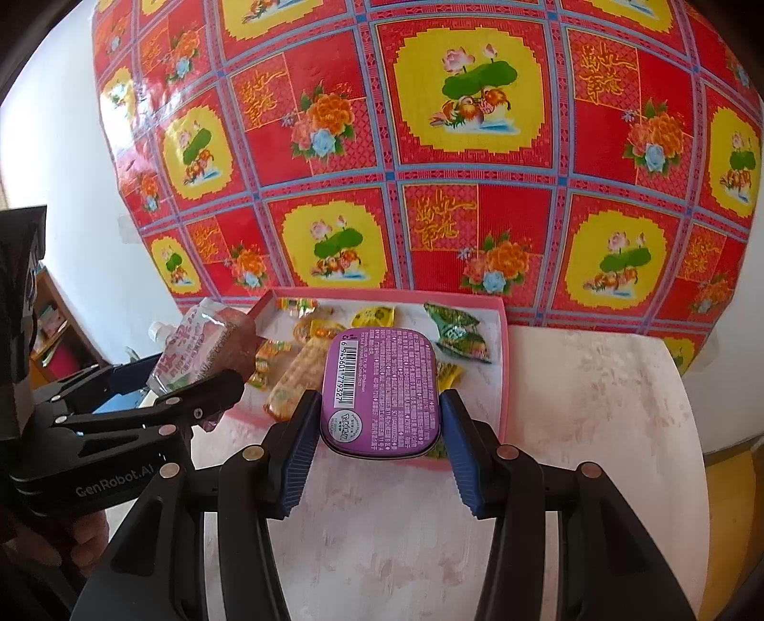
width of the flat purple tin in scene ... 2 inches
sensor-to-flat purple tin distance ... 4 inches
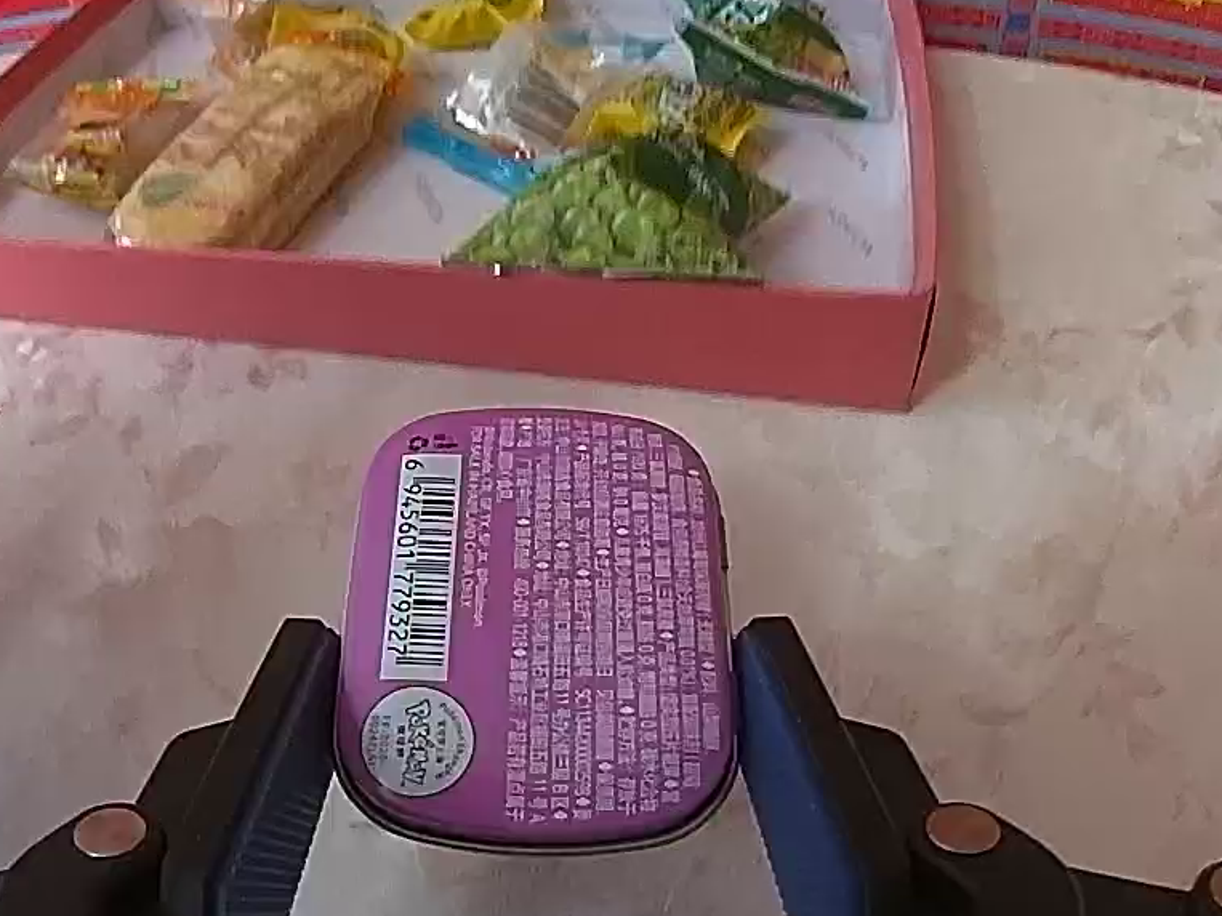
width of the purple flat tin in scene ... 2 inches
sensor-to-pink box distance ... 8 inches
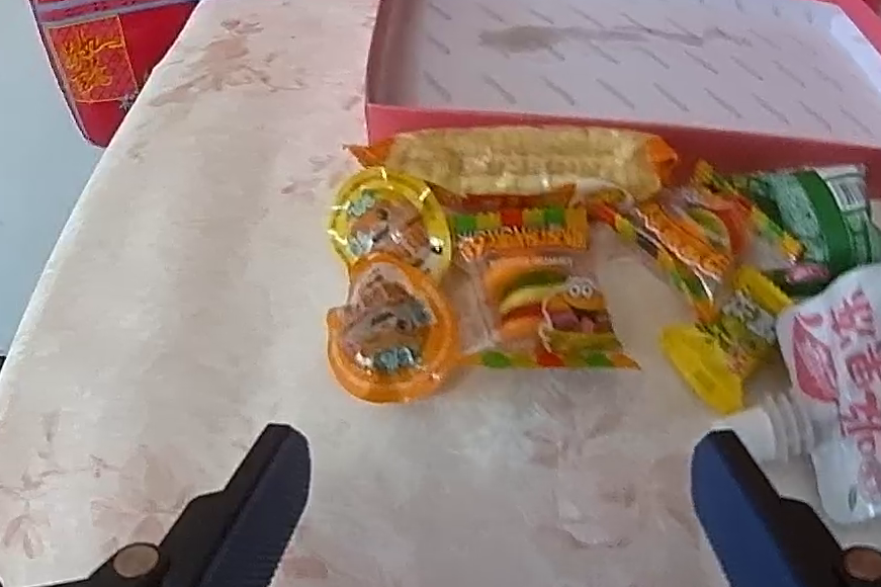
sensor-to-burger gummy pack at (x=548, y=306) distance ... 7 inches
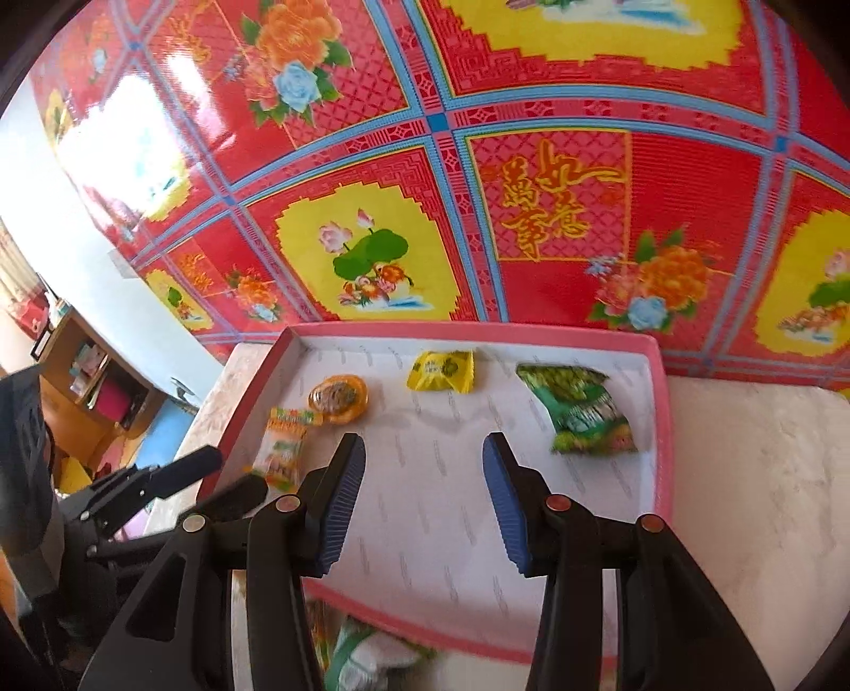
sensor-to-green bag distance ... 6 inches
